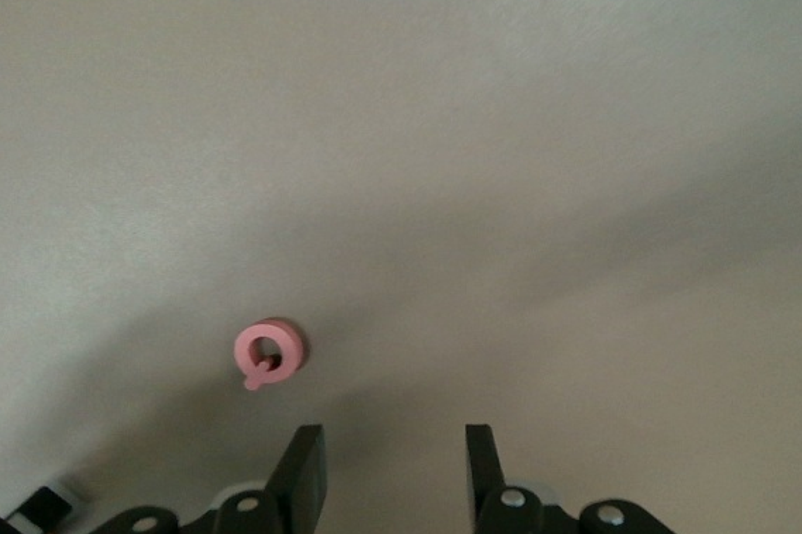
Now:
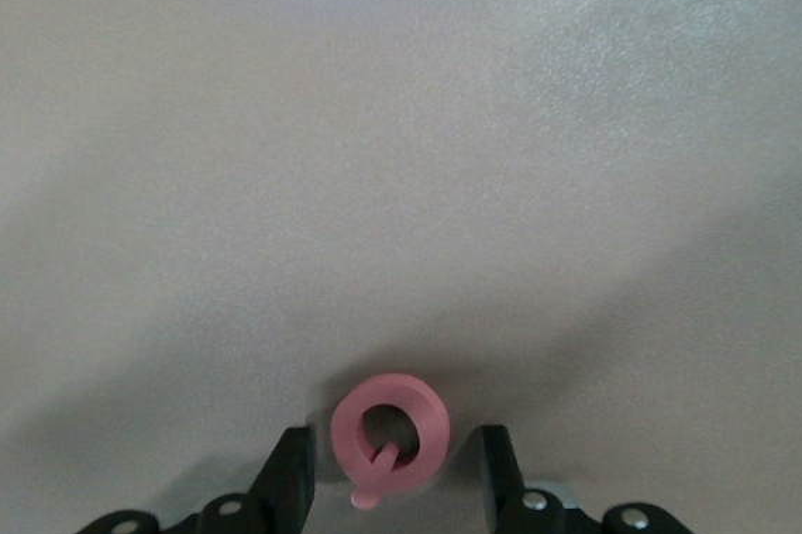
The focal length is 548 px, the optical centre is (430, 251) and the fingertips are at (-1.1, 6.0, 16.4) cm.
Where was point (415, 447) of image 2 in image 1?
[281, 360]
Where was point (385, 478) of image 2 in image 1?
[264, 374]
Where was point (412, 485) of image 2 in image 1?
[279, 378]
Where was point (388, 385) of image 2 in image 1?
[265, 327]
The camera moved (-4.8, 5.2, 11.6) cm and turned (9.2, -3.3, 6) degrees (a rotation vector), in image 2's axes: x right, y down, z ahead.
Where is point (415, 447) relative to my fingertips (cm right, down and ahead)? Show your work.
Same point in image 1: (281, 360)
Lens distortion: small
Corrected for the turn = (281, 360) rotated by (-9.2, 3.3, -6) degrees = (325, 467)
Parallax in x = 325 − 415 = -90 px
Pixels from centre = 325 − 430 = -105 px
Depth = (focal length × move right − pixels from centre × move ahead) / parallax = (548 × (-4.8) − (-105) × 11.6) / (-90) = (-2630.4 − (-1218)) / (-90) = -1412.4 / (-90) = 15.7 cm
Right of the camera = (x − centre x) × depth / focal length = (415 − 430) × 15.7 / 548 = -0.4 cm
Down from the camera = (y − centre y) × depth / focal length = (447 − 251) × 15.7 / 548 = 5.6 cm
From the fingertips = (right, down, depth) − fingertips = (-0.4, 5.6, 15.7) − (-1.1, 6.0, 16.4) = (0.7, -0.4, -0.7) cm
Is that point where the fingertips would close? yes
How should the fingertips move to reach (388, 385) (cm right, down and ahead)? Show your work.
Same point in image 1: (265, 327)
Lens distortion: small
Corrected for the turn = (265, 327) rotated by (-9.2, 3.3, -6) degrees = (307, 433)
Parallax in x = 307 − 388 = -81 px
Pixels from centre = 307 − 430 = -123 px
Depth = (focal length × move right − pixels from centre × move ahead) / parallax = (548 × (-4.8) − (-123) × 11.6) / (-81) = (-2630.4 − (-1426.8)) / (-81) = -1203.6 / (-81) = 14.9 cm
Right of the camera = (x − centre x) × depth / focal length = (388 − 430) × 14.9 / 548 = -1.1 cm
Down from the camera = (y − centre y) × depth / focal length = (385 − 251) × 14.9 / 548 = 3.6 cm
From the fingertips = (right, down, depth) − fingertips = (-1.1, 3.6, 14.9) − (-1.1, 6.0, 16.4) = (0.0, -2.4, -1.5) cm
Is that point where the fingertips would close? no
